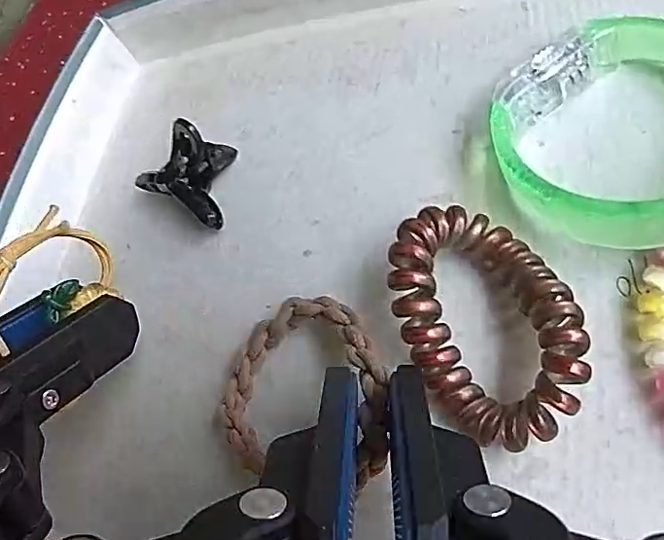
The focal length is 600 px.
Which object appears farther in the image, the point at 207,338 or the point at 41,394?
the point at 207,338

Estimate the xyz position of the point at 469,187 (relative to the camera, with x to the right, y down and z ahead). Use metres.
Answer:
(0.039, -0.023, 0.165)

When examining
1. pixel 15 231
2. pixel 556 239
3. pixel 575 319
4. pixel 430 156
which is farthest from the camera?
pixel 15 231

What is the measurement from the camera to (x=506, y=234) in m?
0.142

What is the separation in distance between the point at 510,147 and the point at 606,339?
0.181ft

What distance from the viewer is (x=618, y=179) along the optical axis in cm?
14.8

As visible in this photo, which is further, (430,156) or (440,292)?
(430,156)

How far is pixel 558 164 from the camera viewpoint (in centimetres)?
15.7

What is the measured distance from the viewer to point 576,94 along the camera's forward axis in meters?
0.164

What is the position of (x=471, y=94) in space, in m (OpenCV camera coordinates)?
(0.044, -0.055, 0.179)

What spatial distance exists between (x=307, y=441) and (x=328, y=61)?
0.155 m

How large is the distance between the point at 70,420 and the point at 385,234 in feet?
0.404

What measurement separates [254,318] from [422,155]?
0.070 m

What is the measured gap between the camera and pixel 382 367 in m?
0.142

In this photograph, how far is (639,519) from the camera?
11.1 cm

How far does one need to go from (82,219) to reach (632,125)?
0.673 ft

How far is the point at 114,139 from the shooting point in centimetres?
24.7

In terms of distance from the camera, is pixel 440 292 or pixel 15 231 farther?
pixel 15 231

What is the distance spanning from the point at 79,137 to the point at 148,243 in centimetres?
6.9

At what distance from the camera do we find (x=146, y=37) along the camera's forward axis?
9.79 inches

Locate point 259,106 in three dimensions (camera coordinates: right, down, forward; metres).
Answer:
(-0.027, -0.060, 0.215)

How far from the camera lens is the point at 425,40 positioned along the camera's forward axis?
7.79 inches

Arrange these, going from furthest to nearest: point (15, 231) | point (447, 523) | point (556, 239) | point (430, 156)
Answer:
point (15, 231) > point (430, 156) > point (556, 239) > point (447, 523)
